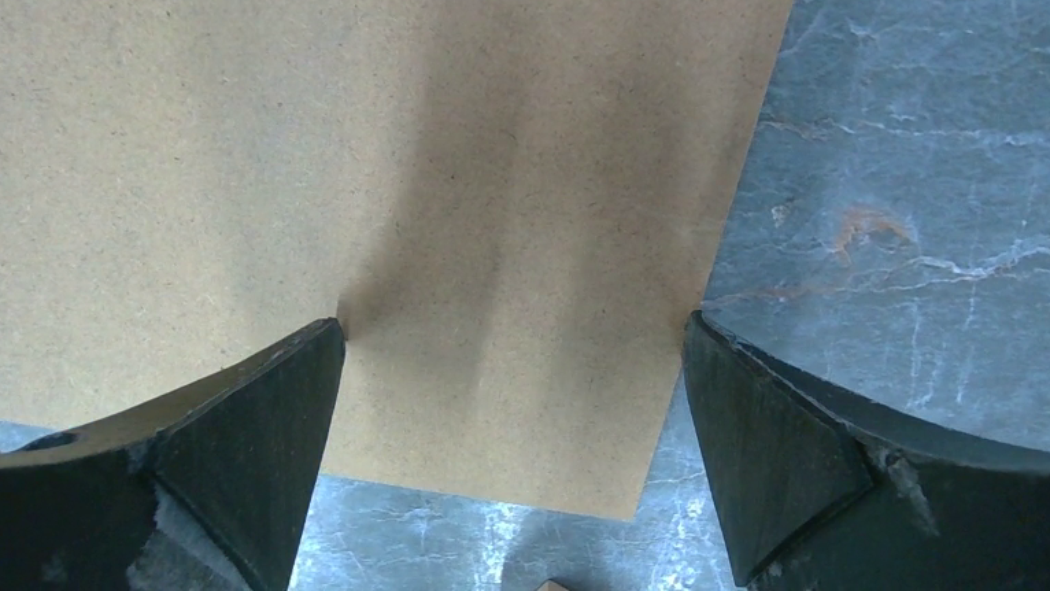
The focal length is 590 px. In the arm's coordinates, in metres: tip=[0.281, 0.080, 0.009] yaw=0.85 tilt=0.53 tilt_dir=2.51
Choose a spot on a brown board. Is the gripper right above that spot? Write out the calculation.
Brown board: at (407, 130)
Spot straight below the gripper: (510, 323)
Error right in the picture ≈ -0.023 m
Error up in the picture ≈ 0.049 m
Picture right, in the arm's axes = (cos(yaw), sin(yaw)) = (cos(0.85), sin(0.85)) = (0.660, 0.751)
Picture up, in the arm's axes = (-sin(yaw), cos(yaw)) = (-0.751, 0.660)
Move = error right · picture right + error up · picture up = -0.023 · (0.660, 0.751) + 0.049 · (-0.751, 0.660) = (-0.052, 0.015) m
Goal = tip + move = (0.281, 0.080) + (-0.052, 0.015) = (0.229, 0.095) m
Distance to move = √((-0.052)² + 0.015²) = 0.054 m
Lined up (within 0.02 m)? 0.054 ≥ 0.02, so no
